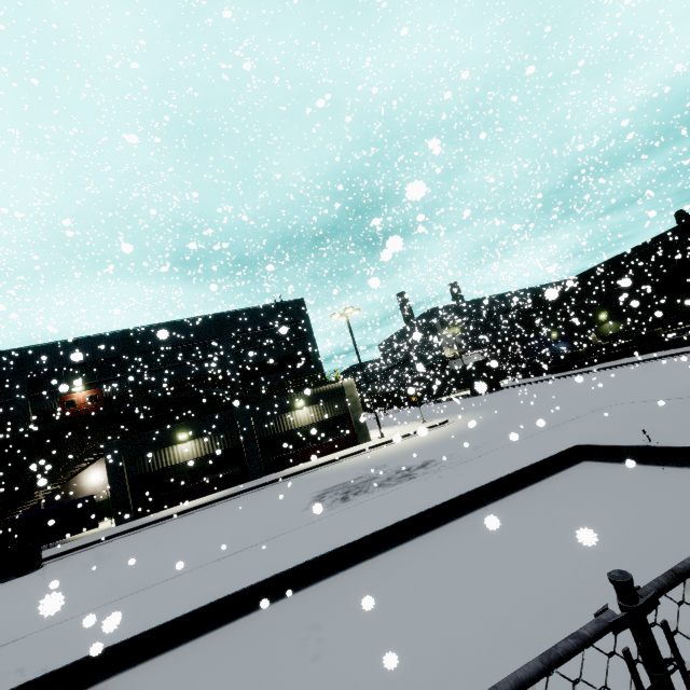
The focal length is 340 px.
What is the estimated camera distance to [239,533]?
471 inches

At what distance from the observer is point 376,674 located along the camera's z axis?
4.32 m

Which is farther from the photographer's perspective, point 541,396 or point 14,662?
point 541,396

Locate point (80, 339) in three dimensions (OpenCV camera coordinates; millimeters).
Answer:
(-22824, -511, 29750)

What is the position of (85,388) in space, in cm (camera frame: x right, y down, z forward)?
(-2176, 366, 2895)

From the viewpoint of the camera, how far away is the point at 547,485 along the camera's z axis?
8727mm

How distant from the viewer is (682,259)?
3431 cm

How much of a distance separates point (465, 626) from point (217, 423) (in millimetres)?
21650

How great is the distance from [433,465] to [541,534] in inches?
281

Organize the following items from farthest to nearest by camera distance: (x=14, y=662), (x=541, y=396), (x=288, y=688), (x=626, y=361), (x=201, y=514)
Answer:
(x=626, y=361)
(x=541, y=396)
(x=201, y=514)
(x=14, y=662)
(x=288, y=688)

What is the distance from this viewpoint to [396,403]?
58.9 metres

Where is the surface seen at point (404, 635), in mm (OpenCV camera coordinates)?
(843, 4096, 4863)

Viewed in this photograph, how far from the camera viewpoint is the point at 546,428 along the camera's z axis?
41.8 ft

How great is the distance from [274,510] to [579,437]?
439 inches

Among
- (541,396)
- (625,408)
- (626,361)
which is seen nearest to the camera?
(625,408)

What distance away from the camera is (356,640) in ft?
16.6

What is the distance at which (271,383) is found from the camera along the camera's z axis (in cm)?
3312

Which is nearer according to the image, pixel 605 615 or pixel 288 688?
pixel 605 615

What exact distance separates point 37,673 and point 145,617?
1.61m

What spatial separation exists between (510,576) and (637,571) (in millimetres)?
1680

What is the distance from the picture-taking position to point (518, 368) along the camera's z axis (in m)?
61.1

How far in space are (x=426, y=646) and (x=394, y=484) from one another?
26.0ft

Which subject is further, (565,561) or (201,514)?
(201,514)
